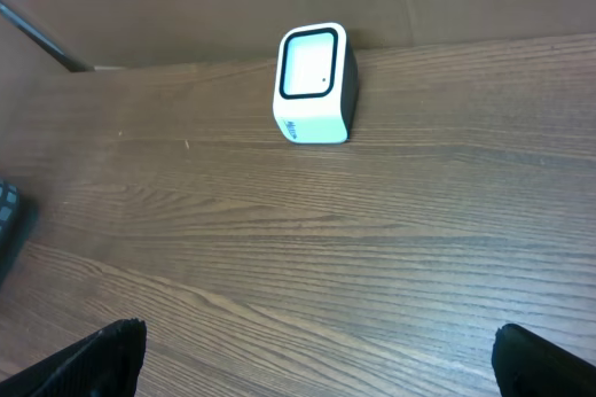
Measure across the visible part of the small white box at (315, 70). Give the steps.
Physical span ≈ 13.9 cm
Edges: (315, 24), (315, 142)
Span in the image = 142 - 24 = 118 px
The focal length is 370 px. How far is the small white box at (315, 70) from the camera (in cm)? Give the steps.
Depth = focal length * physical span / span in the image = 370 * 13.9 / 118 = 43.6 cm
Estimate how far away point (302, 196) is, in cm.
45.9
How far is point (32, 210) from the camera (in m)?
0.661
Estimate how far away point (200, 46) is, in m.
0.660
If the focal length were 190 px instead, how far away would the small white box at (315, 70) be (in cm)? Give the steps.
Depth = focal length * physical span / span in the image = 190 * 13.9 / 118 = 22.4 cm
